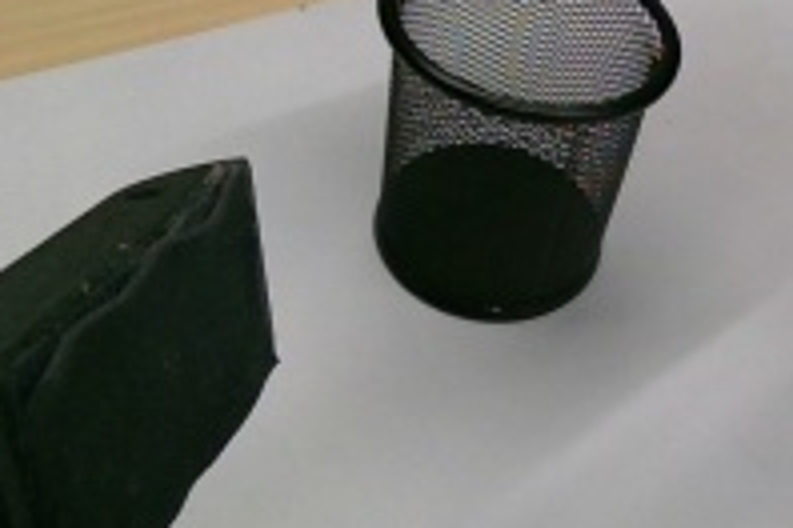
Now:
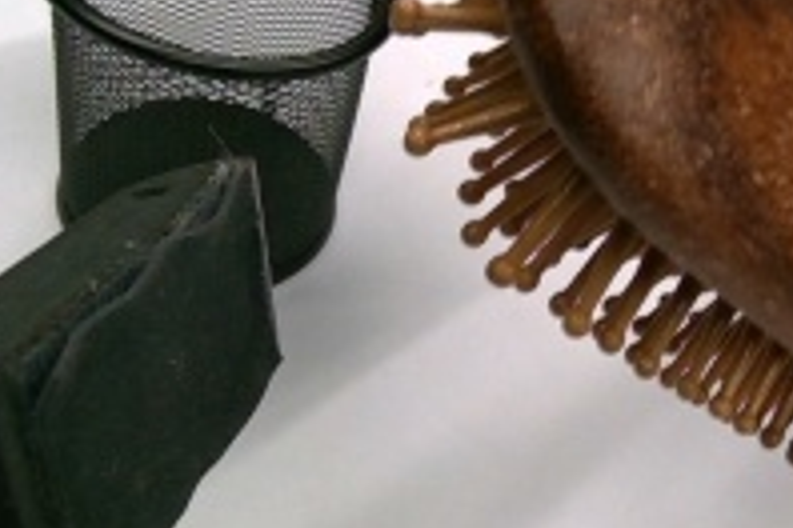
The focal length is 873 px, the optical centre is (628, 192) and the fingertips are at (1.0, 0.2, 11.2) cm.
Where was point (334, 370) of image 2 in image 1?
[602, 392]
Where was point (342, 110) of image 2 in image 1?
[617, 156]
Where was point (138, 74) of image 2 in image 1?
[453, 118]
